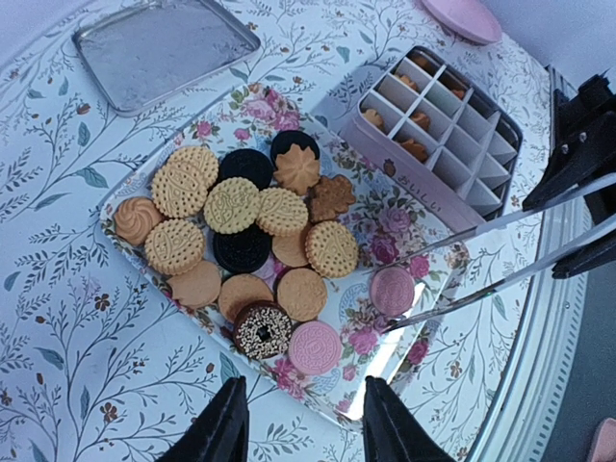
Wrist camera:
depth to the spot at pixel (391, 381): 259 mm
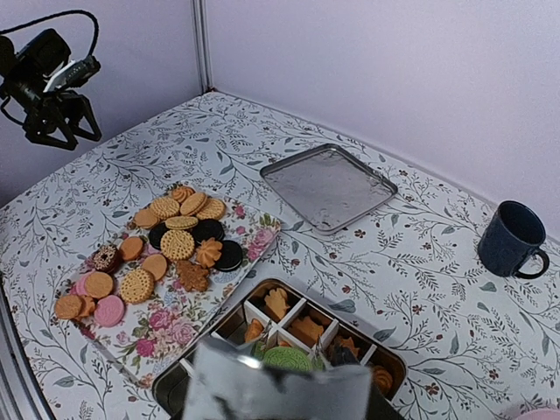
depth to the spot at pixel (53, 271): 365 mm
